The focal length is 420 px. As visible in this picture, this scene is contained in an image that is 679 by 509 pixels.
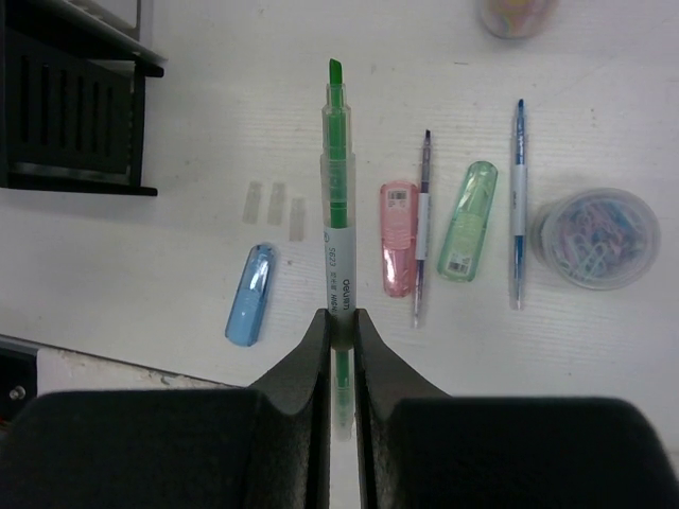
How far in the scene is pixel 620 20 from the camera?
26.9cm

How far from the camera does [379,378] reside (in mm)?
86

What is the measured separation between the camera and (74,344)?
1.312ft

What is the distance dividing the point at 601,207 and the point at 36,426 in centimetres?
27.1

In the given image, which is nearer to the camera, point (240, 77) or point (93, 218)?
point (240, 77)

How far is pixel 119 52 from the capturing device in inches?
12.40

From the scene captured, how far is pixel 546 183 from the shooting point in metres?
0.29

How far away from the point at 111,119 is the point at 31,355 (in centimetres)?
25.6

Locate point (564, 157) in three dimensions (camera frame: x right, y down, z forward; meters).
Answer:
(0.149, -0.071, 0.284)

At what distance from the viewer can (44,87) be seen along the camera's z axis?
26.2 centimetres

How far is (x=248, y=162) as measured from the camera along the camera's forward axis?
33.9cm

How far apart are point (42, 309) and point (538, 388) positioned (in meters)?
0.45

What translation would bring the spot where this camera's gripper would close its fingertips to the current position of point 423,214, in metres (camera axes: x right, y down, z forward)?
(0.056, -0.051, 0.154)

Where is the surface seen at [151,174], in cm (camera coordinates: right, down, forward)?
(-17.1, -7.6, 36.2)

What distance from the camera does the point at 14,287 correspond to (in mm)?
411

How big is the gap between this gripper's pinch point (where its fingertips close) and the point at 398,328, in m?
0.18

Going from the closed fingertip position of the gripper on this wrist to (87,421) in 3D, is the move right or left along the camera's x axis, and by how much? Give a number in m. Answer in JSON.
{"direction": "left", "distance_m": 0.019}

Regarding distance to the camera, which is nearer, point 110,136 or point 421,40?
point 421,40

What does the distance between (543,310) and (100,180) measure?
1.156 ft

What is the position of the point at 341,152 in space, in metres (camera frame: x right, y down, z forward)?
(-0.002, -0.030, 0.115)

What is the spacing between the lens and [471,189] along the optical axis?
0.29 m

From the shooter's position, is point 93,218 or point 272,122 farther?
point 93,218

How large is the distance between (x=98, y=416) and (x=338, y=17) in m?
0.34

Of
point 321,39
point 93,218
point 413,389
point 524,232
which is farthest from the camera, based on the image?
point 93,218

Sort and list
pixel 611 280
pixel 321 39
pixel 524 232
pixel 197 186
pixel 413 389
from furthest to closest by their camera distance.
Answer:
pixel 197 186 > pixel 321 39 > pixel 524 232 > pixel 611 280 > pixel 413 389

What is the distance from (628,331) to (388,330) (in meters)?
0.17

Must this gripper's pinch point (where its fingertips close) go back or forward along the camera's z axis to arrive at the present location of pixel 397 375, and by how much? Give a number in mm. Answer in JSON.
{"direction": "back", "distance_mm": 62}
